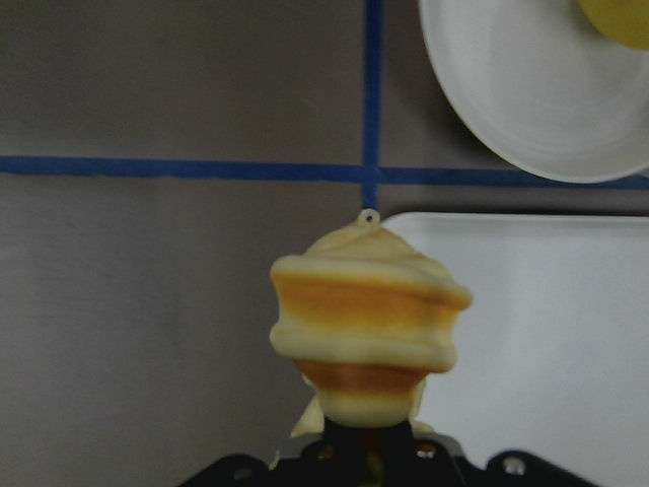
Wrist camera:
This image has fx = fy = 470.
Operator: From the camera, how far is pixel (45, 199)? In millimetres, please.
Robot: 258
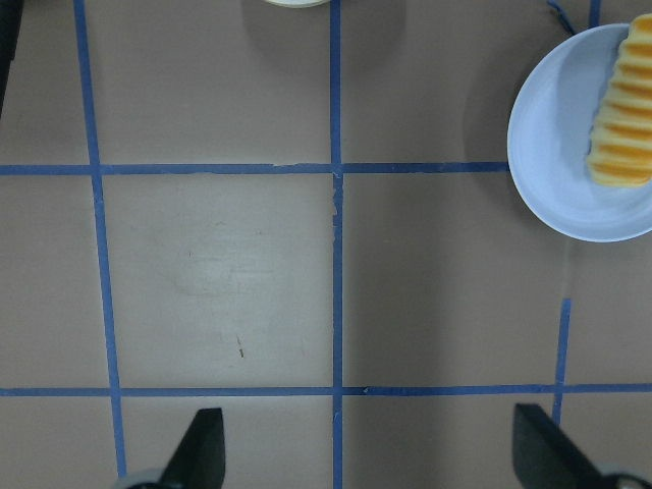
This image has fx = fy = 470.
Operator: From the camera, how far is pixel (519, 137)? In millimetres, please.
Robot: 456
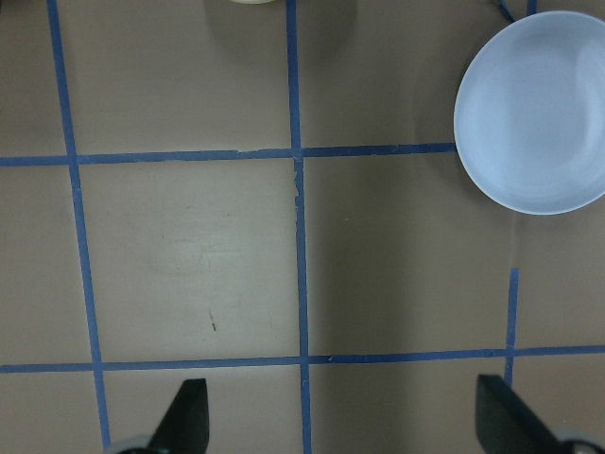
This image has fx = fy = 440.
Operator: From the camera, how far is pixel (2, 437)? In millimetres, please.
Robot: 527
